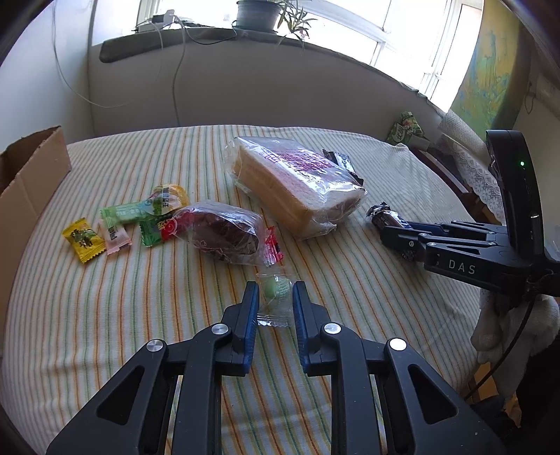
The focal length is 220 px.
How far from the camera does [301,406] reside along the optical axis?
8.9 centimetres

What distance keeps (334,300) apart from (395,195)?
0.646ft

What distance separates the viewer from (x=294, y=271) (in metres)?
0.151

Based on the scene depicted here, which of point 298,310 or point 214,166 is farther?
point 214,166

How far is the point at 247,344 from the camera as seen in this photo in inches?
2.78

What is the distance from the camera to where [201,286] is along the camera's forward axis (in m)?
0.128

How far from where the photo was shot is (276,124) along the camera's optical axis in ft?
2.120

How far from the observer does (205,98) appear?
51.0 cm

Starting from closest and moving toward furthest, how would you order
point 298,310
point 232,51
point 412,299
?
1. point 298,310
2. point 412,299
3. point 232,51

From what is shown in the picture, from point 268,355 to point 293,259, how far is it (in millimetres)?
72

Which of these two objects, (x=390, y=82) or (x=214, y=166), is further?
(x=390, y=82)

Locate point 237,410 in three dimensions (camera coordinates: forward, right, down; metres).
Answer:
(0.082, -0.020, 0.092)

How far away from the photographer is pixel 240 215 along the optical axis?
128mm

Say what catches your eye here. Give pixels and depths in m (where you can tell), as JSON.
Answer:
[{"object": "clear bag", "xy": [224, 231]}, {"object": "striped tablecloth", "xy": [140, 315], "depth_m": 0.103}, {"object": "green packet", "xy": [406, 128], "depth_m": 0.720}, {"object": "open cardboard box", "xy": [32, 182]}, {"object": "small green candy", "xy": [277, 292], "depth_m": 0.116}]

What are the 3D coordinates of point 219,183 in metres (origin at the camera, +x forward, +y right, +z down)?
(0.202, -0.055, -0.048)

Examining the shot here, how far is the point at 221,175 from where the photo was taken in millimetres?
211

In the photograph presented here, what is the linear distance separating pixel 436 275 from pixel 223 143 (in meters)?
0.293

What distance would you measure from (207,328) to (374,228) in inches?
7.35
